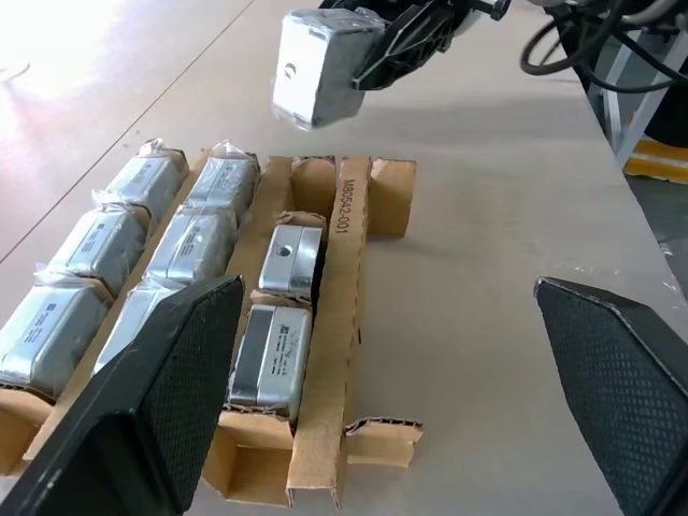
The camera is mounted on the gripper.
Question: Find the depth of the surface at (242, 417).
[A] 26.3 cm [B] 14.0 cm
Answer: B

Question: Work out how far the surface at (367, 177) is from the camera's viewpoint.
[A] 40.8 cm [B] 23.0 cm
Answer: B

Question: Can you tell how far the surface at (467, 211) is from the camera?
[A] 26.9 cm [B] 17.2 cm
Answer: A

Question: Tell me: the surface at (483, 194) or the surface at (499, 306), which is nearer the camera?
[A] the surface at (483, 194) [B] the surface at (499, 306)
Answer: B

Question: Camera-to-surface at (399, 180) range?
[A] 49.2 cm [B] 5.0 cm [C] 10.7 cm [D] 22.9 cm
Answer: D

